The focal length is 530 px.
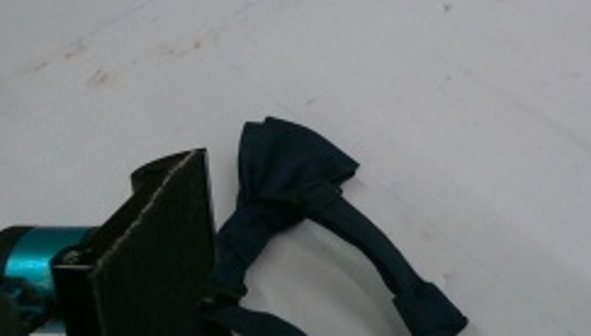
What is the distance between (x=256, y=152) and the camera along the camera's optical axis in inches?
8.97

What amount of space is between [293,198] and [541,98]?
0.131 m

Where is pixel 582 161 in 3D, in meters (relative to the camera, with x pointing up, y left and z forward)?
(0.003, -0.125, 0.216)

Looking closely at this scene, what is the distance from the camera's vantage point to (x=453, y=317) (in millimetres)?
180

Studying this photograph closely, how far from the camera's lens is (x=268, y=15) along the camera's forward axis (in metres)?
0.315

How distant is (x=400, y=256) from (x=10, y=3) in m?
0.315

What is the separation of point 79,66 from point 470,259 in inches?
9.42

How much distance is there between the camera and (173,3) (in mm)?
338

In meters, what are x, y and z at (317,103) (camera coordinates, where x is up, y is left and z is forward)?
(0.032, -0.012, 0.265)

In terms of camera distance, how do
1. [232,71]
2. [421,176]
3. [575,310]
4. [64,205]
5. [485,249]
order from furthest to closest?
[232,71] → [64,205] → [421,176] → [485,249] → [575,310]

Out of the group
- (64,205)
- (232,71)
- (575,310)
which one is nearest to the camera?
(575,310)

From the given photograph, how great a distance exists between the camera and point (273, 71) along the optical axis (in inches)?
11.19

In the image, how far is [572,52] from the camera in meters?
0.256

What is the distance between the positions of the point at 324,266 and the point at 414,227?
0.040 m

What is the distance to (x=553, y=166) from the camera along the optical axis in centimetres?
21.7

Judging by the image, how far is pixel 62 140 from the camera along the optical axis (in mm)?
278

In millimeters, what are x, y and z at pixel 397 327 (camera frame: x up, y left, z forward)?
(-57, -37, 189)

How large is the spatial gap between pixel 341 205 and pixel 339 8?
0.151 metres

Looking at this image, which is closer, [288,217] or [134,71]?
[288,217]

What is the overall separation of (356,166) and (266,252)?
0.175 feet

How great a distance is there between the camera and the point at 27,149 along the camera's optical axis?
0.911 feet

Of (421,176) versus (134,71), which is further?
(134,71)
